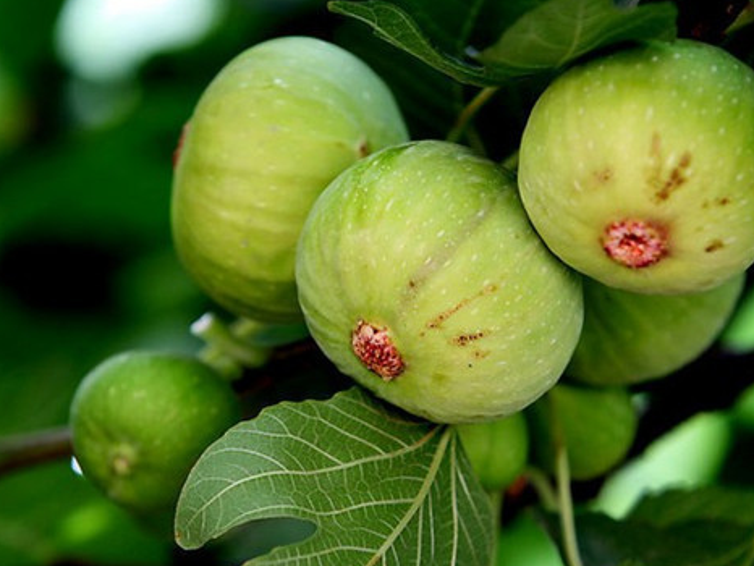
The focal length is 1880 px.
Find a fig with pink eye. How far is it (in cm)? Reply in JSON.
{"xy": [437, 287], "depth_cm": 30.0}
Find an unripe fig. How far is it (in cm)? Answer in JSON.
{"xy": [269, 164], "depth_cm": 33.3}
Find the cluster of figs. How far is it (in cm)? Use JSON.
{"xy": [482, 227], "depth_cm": 30.2}
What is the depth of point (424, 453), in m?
0.33
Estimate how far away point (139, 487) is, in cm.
35.1
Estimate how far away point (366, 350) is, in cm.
30.9
